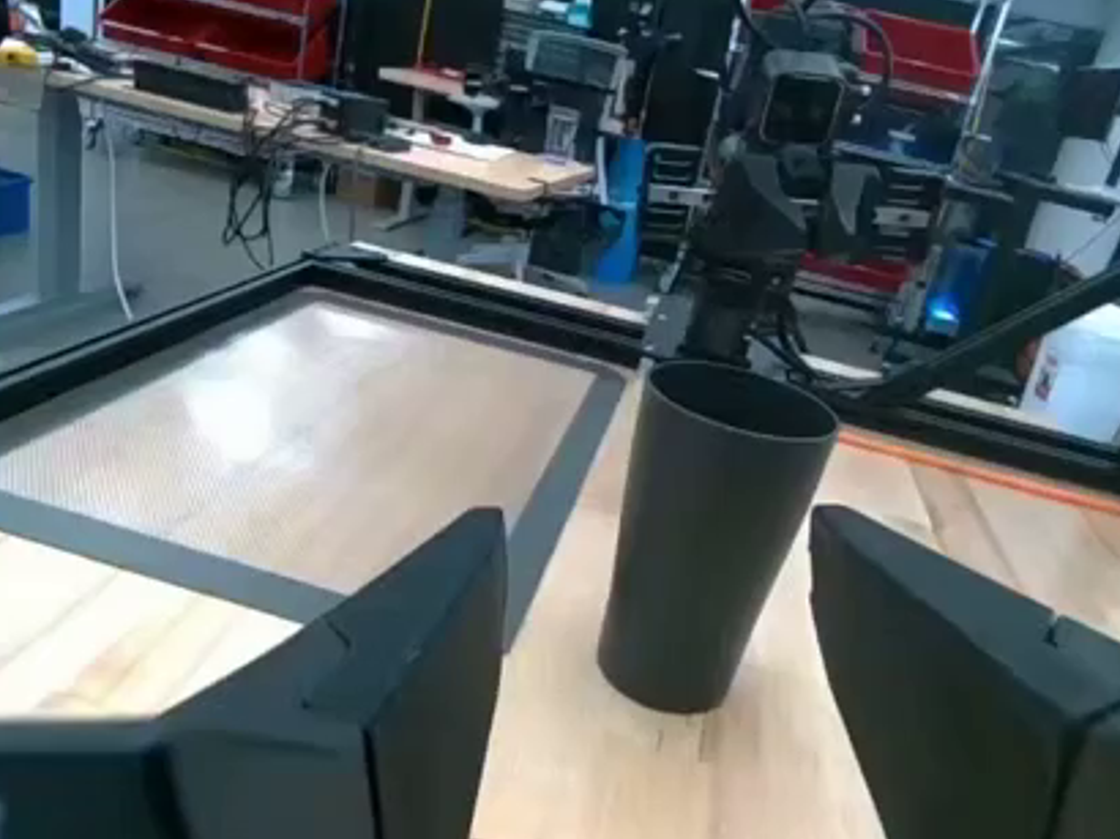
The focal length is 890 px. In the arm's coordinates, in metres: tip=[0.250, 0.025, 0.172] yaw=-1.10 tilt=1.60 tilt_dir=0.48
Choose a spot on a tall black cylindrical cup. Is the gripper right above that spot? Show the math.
Tall black cylindrical cup: pixel (736, 433)
Spot straight below the gripper: below the image
Offset right in the image ≈ 0.053 m
Offset up in the image ≈ 0.188 m
Image right, in the arm's axes = (cos(yaw), sin(yaw)) = (cos(-1.10), sin(-1.10)) = (0.454, -0.891)
Image up, in the arm's axes = (-sin(yaw), cos(yaw)) = (0.891, 0.454)
Move = offset right × image right + offset up × image up = 0.053 × (0.454, -0.891) + 0.188 × (0.891, 0.454) = (0.192, 0.038) m
New position = tip + move = (0.250, 0.025) + (0.192, 0.038) = (0.442, 0.063) m
Length of the move = √(0.192² + 0.038²) = 0.196 m
Lined up (within 0.02 m)? 0.196 ≥ 0.02, so no
